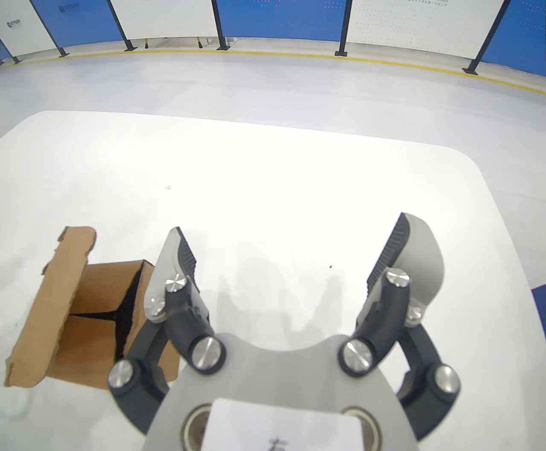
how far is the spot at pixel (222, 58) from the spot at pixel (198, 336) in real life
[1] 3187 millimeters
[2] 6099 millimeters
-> 1
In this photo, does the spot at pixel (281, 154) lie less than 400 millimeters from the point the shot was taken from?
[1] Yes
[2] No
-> 1
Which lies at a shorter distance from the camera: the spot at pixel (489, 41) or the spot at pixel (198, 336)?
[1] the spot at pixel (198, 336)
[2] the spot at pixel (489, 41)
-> 1
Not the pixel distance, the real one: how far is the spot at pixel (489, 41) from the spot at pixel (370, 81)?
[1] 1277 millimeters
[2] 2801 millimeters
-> 1
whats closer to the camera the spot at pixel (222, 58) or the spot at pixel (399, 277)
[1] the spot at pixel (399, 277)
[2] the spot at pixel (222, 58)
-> 1
